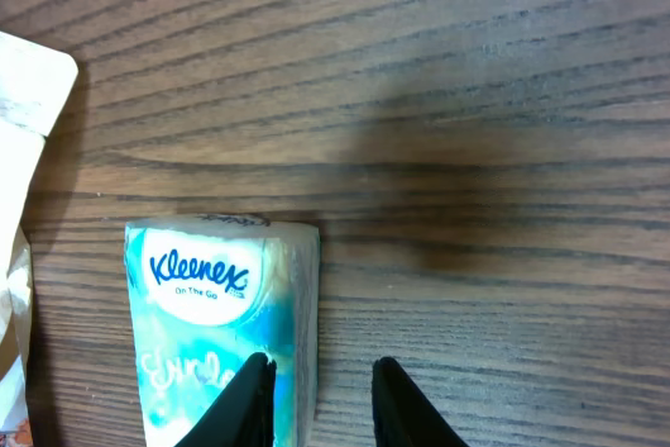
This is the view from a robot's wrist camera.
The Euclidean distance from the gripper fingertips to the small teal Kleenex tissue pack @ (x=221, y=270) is 0.038 m.
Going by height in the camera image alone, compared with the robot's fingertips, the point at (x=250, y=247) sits higher.
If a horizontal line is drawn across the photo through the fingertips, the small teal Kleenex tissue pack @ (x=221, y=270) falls above it.
